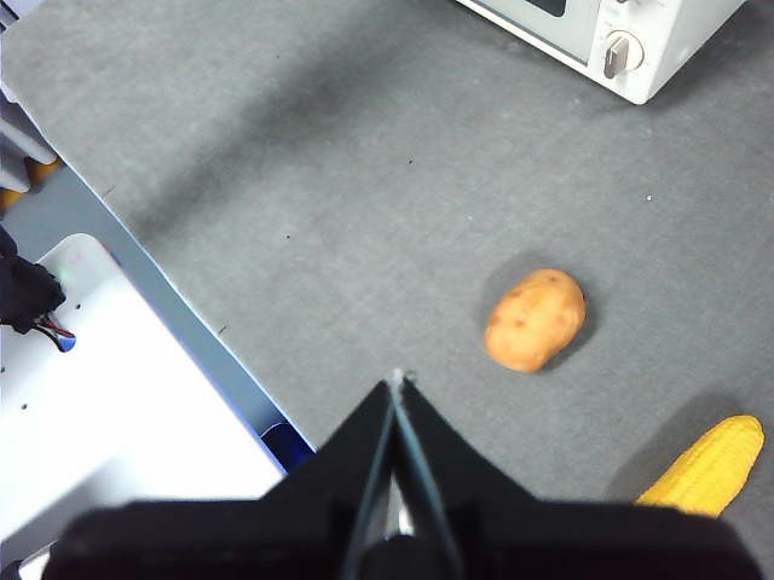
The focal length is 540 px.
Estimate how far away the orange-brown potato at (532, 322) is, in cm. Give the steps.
Real span ≈ 9.1 cm
Endpoints: (496, 359), (575, 280)
Apparent span = sqrt((575 - 496)^2 + (359 - 280)^2) = 112 px
Depth = focal length * real span / apparent span = 540 * 9.1 / 112 = 43.9 cm
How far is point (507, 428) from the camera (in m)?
0.45
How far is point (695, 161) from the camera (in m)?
0.51
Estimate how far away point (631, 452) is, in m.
0.43
